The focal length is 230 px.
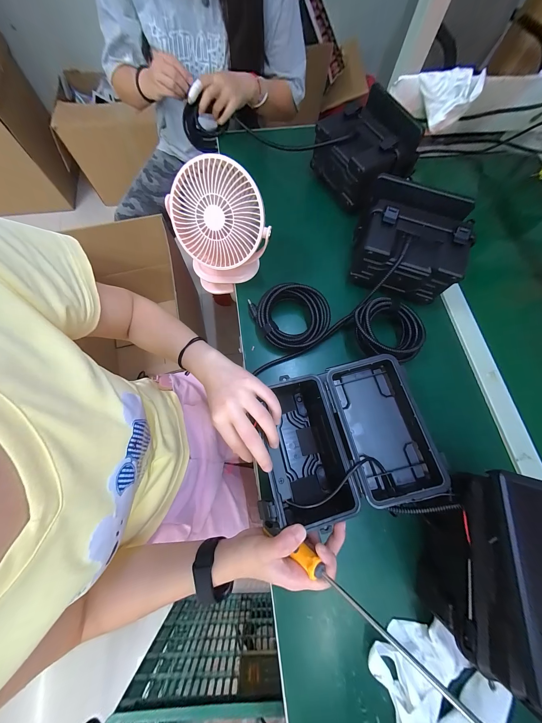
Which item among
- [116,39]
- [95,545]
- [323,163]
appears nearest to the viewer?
[95,545]

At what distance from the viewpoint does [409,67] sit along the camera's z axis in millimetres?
481

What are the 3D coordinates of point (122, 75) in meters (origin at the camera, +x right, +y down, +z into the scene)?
(-0.377, -0.724, 0.587)

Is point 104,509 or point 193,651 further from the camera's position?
point 193,651

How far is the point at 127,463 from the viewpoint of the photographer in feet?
0.799

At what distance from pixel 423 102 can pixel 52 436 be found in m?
0.885

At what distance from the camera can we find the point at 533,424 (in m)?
0.806

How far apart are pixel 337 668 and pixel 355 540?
0.145 meters

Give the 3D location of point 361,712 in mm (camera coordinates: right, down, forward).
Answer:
(109, 419, 277)

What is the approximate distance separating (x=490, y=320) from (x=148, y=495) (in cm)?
115.5

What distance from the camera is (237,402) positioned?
0.893 ft

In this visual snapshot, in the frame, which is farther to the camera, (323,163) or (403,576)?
(323,163)

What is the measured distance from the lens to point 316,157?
19.60 inches

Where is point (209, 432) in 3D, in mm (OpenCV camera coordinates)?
(-124, 143, 468)

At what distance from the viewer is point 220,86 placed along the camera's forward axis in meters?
0.523

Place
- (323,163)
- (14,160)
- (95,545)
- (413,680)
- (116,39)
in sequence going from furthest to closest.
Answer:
(14,160) → (116,39) → (323,163) → (413,680) → (95,545)

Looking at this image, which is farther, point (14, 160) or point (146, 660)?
point (14, 160)

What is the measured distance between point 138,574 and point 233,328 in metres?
1.104

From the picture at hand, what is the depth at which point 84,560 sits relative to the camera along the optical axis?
0.645 ft

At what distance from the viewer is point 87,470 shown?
19.7 cm

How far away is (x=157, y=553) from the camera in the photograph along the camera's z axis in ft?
1.059

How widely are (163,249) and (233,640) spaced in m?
1.328

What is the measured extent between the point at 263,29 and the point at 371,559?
3.604ft
